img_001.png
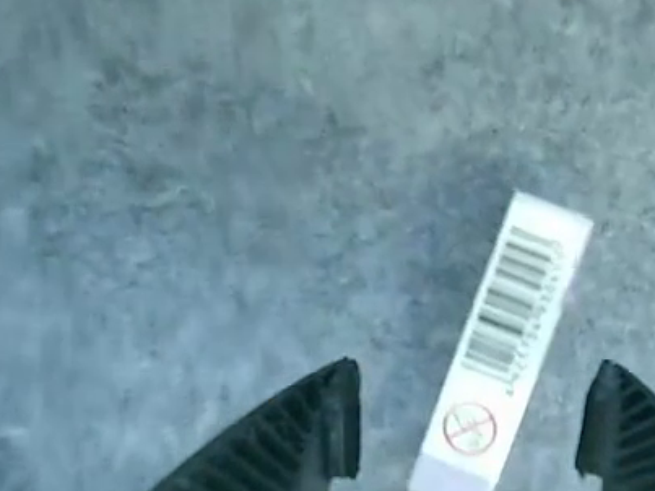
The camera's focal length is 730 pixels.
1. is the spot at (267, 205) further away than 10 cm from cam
yes
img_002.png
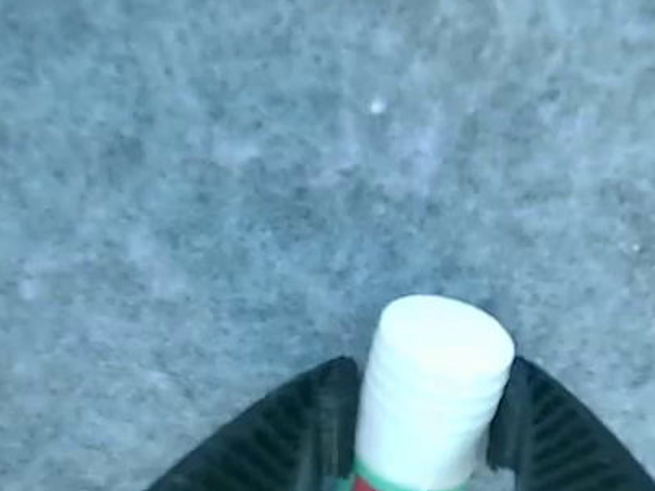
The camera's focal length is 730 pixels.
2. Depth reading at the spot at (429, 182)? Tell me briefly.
12.2 cm or so.
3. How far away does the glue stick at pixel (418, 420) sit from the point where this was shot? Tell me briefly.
Roughly 11.0 cm from the viewpoint.
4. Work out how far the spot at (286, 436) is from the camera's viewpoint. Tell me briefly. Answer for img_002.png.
Approximately 10.8 cm.
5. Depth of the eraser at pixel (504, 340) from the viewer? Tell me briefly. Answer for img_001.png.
Around 13.2 cm.
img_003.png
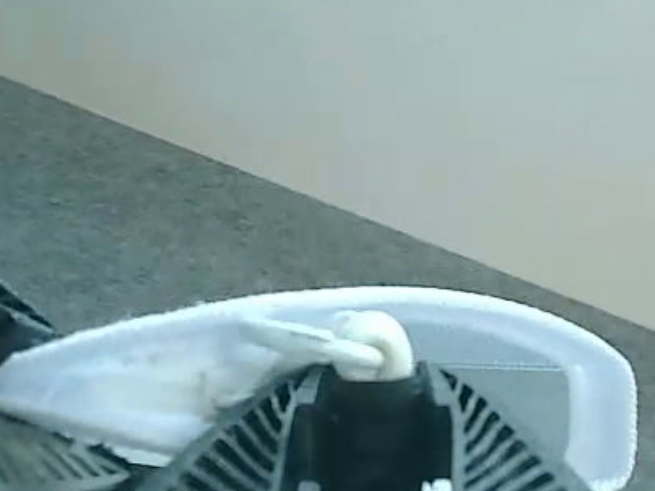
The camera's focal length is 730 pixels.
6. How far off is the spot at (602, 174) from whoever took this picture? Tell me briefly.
I'd estimate 45.3 cm.
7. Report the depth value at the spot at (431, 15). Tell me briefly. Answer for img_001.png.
It's about 14.6 cm away.
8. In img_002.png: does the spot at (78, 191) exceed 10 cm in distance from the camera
yes
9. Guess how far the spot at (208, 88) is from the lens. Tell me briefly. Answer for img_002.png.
Around 12.1 cm.
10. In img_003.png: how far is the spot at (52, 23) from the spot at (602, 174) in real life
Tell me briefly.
Looks like 39.8 cm.
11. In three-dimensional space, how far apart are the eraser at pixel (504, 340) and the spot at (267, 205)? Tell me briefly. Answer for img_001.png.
Best guess: 5.7 cm.
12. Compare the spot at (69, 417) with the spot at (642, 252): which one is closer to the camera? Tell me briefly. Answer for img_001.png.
The closer one is the spot at (642, 252).
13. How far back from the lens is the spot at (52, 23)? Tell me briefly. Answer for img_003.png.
The depth is 55.1 cm.
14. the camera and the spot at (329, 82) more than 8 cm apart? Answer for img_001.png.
yes
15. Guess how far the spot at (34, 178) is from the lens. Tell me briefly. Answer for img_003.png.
Approximately 45.8 cm.
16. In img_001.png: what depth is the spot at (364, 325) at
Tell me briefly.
The spot at (364, 325) sits about 15.3 cm away.
